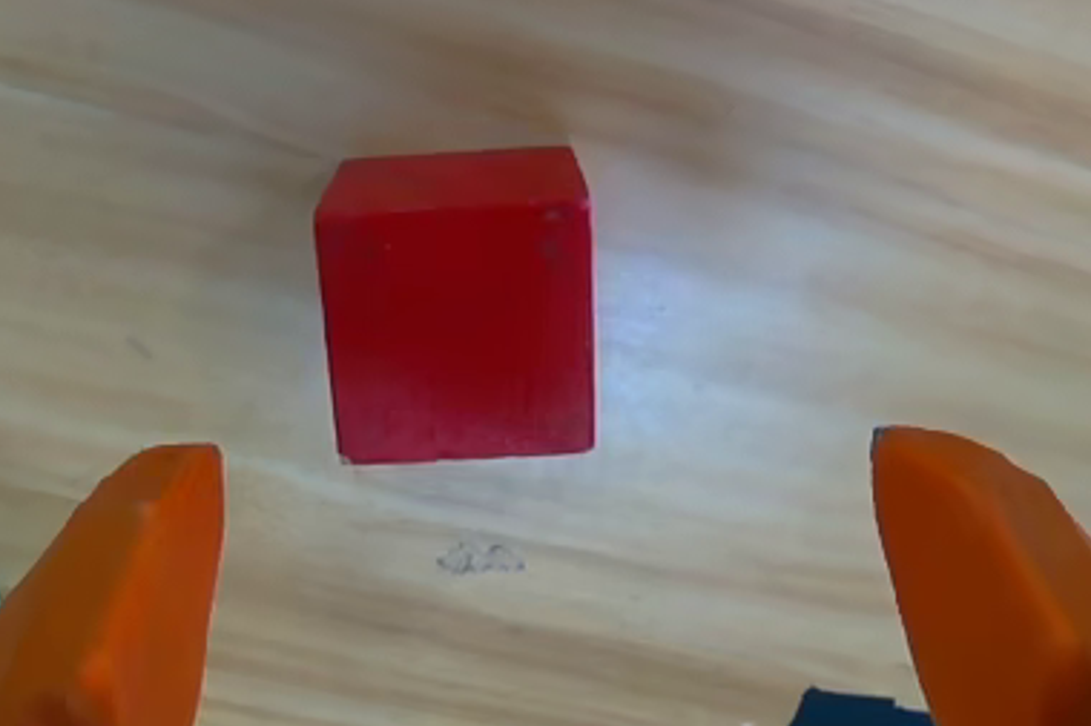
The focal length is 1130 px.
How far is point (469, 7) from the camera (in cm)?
18.6
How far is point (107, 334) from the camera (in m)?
0.210
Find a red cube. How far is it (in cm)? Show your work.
Position in the image: (455, 256)
Endpoints: (326, 313), (592, 299)
Size in the image = sqrt((592 - 326)^2 + (313 - 299)^2) = 266 px
True size ≈ 3.9 cm
Depth = focal length * true size / size in the image = 1130 * 3.9 / 266 = 16.6 cm
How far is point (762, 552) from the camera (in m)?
0.230
